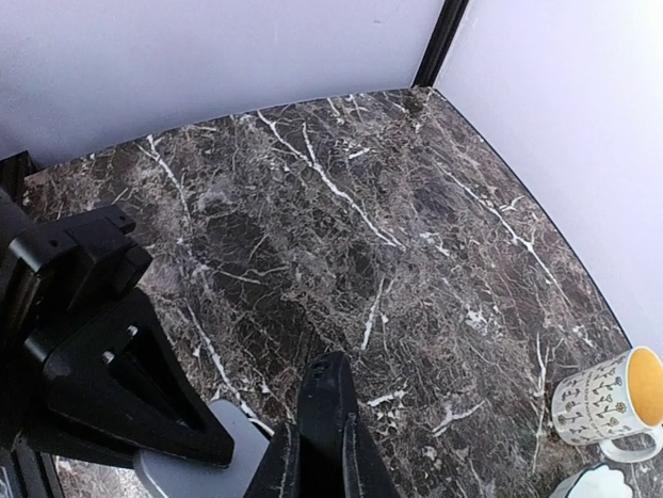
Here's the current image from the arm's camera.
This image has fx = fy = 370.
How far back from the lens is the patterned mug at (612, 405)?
25 centimeters
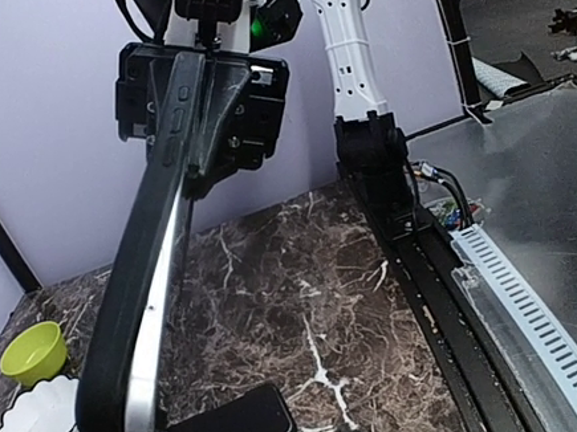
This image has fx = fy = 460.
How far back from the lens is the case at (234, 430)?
41 centimeters
